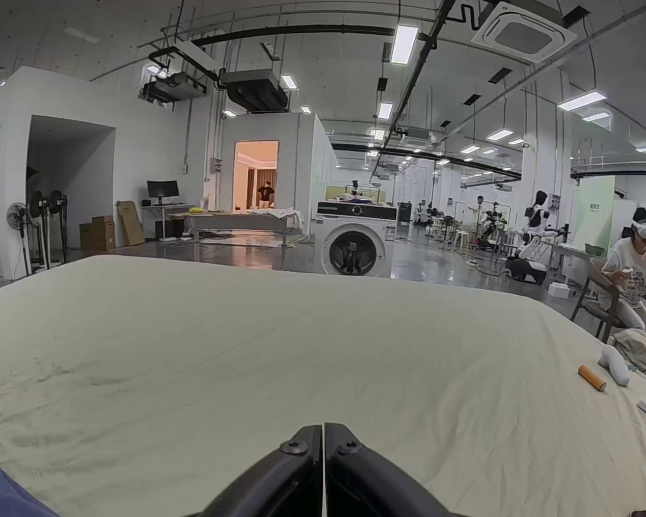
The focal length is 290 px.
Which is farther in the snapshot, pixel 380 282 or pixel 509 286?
pixel 509 286

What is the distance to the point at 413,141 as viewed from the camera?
785.6 cm

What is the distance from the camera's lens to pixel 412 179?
772.4 centimetres

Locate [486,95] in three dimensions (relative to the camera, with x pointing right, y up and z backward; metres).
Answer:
(5.020, 5.357, -7.384)

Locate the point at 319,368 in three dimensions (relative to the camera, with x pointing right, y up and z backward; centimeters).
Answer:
(-0.6, -16.7, -41.9)

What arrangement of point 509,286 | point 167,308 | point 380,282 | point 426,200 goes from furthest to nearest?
point 426,200
point 509,286
point 380,282
point 167,308

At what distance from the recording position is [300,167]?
6.86 meters

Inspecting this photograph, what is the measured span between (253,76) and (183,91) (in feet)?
5.47

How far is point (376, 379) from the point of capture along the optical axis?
39.9cm

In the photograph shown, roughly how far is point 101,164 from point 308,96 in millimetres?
6353

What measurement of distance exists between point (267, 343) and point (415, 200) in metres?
7.99

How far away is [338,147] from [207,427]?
8493mm

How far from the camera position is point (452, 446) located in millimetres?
261

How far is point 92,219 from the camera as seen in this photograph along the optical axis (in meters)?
4.42

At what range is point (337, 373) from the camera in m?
0.41

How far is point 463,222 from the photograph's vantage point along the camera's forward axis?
7403 millimetres

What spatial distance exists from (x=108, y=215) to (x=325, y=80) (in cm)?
711.2

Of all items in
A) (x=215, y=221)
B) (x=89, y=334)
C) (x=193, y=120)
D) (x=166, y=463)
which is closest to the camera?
(x=166, y=463)

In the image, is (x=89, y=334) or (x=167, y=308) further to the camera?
(x=167, y=308)

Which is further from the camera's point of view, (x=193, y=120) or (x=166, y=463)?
(x=193, y=120)

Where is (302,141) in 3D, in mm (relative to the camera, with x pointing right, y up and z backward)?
(-503, 2848, -6753)

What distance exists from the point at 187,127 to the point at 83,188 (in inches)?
109.61

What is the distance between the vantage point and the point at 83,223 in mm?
4614
